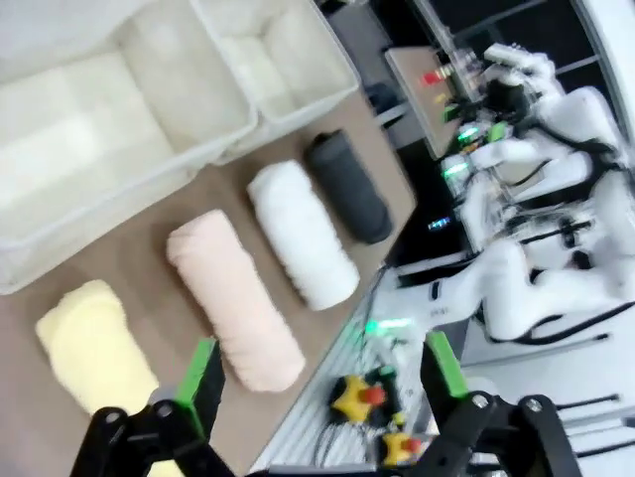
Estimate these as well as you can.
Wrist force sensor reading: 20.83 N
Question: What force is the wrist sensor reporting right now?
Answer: 20.83 N

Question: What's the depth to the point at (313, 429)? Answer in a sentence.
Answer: It's roughly 0.661 m from the lens.

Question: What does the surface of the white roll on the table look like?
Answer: It looks soft and fuzzy with a slightly bumpy texture.

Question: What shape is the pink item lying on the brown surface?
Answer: A long rounded cylinder

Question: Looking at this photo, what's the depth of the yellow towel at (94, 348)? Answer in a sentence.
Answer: It's 0.234 m away.

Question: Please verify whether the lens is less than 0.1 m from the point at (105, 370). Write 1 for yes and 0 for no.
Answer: 0

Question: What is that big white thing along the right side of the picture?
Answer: A robot arm

